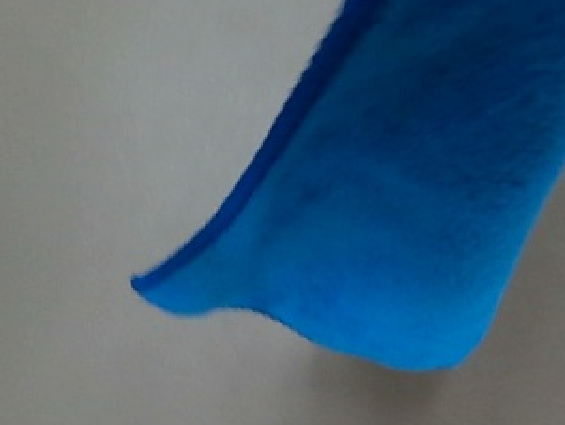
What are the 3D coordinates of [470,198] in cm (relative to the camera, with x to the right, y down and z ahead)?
(5.6, -0.4, 21.3)

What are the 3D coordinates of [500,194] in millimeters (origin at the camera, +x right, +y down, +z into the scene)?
(64, -5, 210)

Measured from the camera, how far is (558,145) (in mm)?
196

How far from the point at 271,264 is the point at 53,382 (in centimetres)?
27.9

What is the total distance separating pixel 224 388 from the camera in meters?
0.464

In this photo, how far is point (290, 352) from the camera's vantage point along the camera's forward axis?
47.2 cm

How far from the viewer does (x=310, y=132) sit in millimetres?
202

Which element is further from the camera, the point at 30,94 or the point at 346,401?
the point at 30,94

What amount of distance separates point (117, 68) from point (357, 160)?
0.342 meters

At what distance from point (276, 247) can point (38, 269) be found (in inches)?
11.49

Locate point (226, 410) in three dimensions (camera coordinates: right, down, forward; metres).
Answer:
(-0.035, 0.126, 0.461)

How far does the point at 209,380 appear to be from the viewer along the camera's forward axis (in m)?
0.465

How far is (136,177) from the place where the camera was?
1.622 feet

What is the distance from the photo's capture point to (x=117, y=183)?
19.42 inches

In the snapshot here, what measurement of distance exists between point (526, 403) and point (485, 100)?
0.339 metres

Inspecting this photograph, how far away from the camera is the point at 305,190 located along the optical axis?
214 millimetres

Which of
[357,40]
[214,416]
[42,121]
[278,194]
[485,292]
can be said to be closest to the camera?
[357,40]

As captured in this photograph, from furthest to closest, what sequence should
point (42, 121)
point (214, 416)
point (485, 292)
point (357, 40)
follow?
1. point (42, 121)
2. point (214, 416)
3. point (485, 292)
4. point (357, 40)

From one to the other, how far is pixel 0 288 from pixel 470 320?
0.330 m

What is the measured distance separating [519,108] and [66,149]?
0.367 meters

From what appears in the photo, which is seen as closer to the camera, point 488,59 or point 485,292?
point 488,59

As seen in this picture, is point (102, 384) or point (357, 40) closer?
point (357, 40)

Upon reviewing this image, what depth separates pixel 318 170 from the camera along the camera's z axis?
20.9cm
